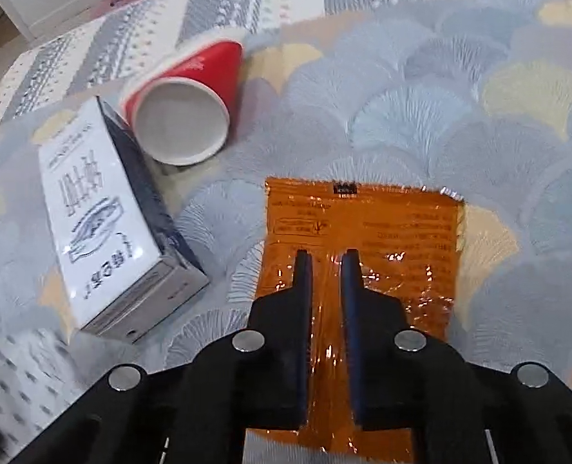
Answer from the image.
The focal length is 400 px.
In the depth comparison of the spot at pixel (203, 42) and the sachet located at (385, 228), the closer one is the sachet located at (385, 228).
Of the spot at pixel (518, 375) and the spot at pixel (67, 256), the camera is closer to the spot at pixel (518, 375).
The spot at pixel (256, 357) is at a depth of 8.3 cm.
The camera is separated from the spot at pixel (216, 305) by 17.4 cm.
Between the spot at pixel (216, 305) and the sachet located at (385, 228), the distance is 8.0 cm.
In the real scene, the spot at pixel (256, 357) and the spot at pixel (361, 165) are separated by 11.7 cm, point to point.
As for the spot at pixel (361, 165) and the spot at pixel (567, 247), the farther away is the spot at pixel (361, 165).
